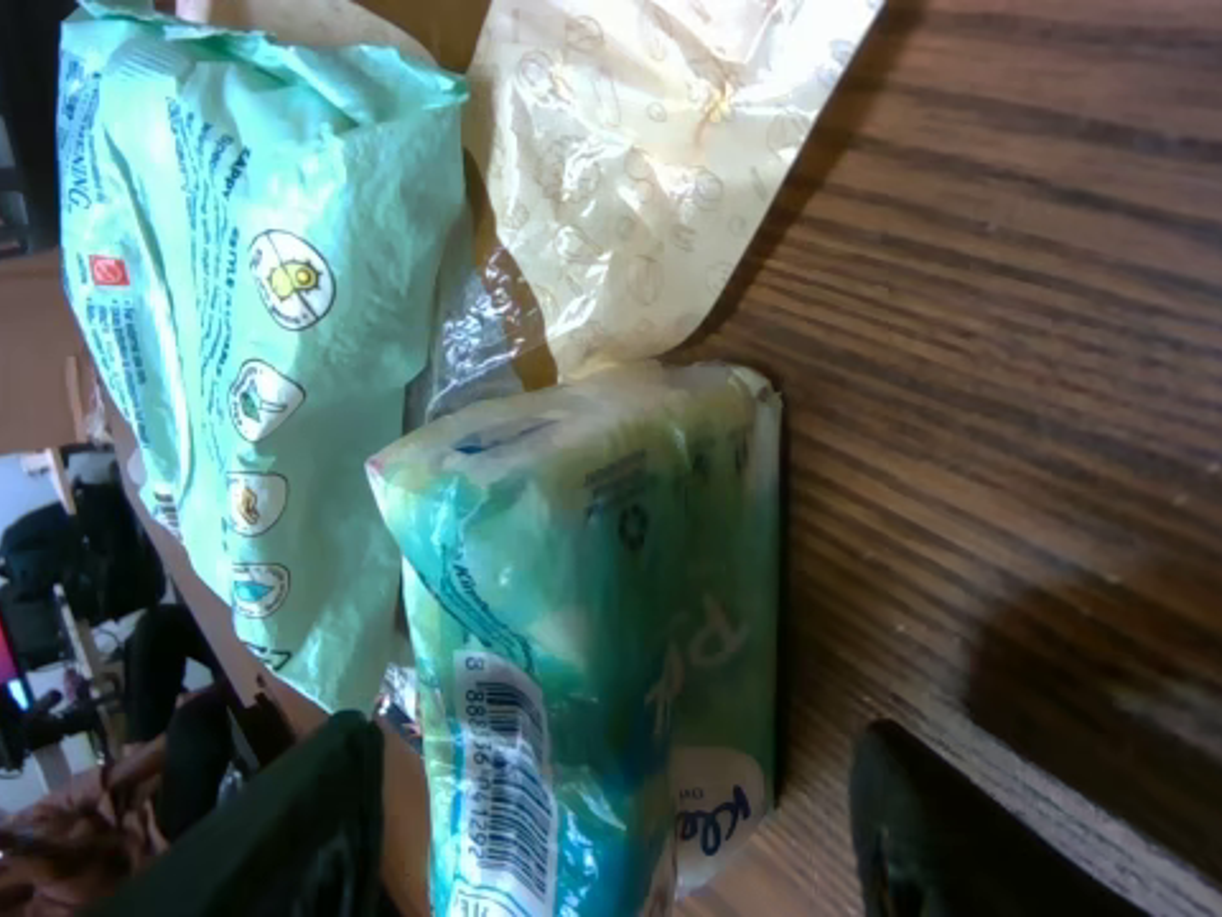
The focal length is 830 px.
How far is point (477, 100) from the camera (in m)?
0.105
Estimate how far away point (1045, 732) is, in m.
0.092
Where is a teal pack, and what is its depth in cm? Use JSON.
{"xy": [579, 500], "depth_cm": 8.6}
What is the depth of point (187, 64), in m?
0.106
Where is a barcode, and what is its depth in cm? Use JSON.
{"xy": [505, 864], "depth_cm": 10.2}
